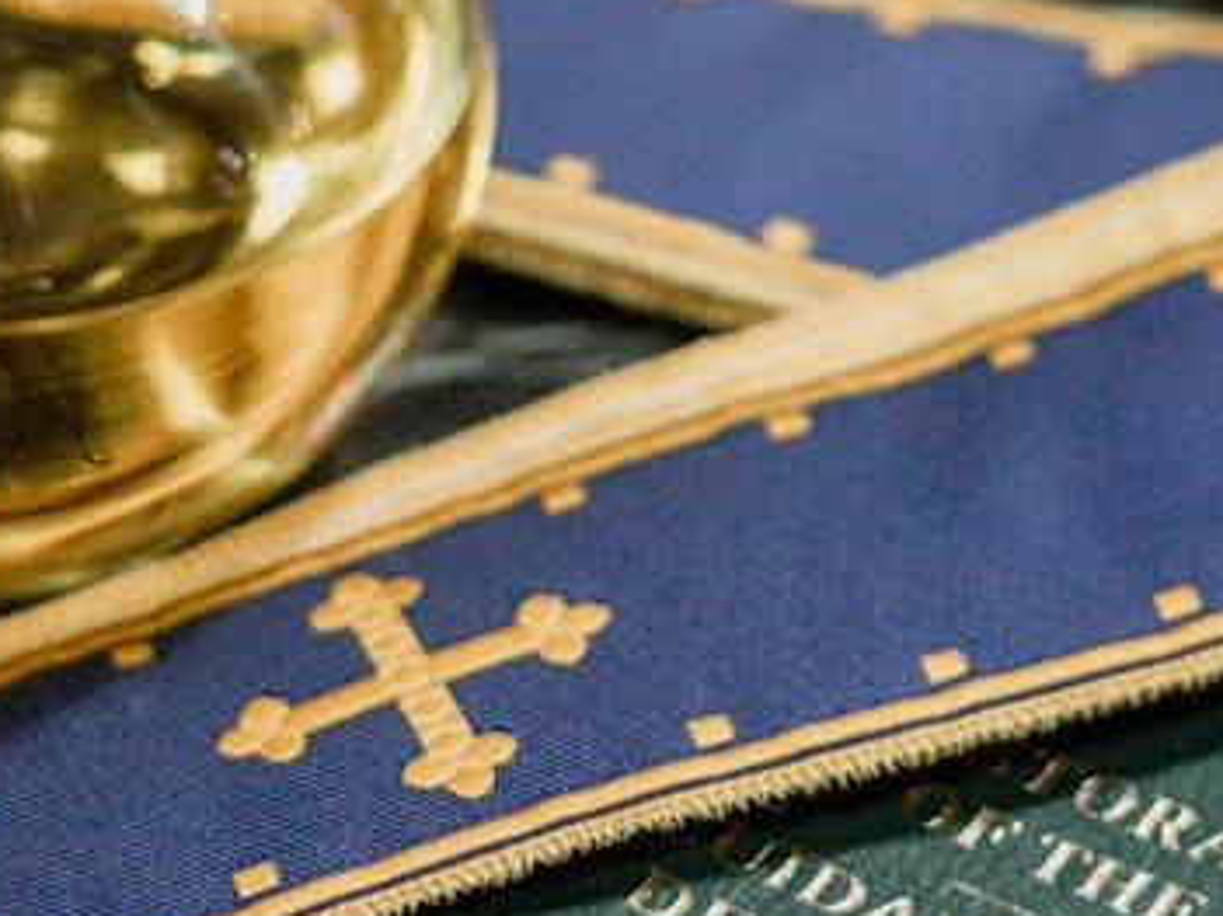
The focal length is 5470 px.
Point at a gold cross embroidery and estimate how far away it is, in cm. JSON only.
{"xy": [416, 680], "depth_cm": 43.3}
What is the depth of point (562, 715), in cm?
42.8
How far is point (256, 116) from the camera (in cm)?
42.0
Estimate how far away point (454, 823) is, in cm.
41.8
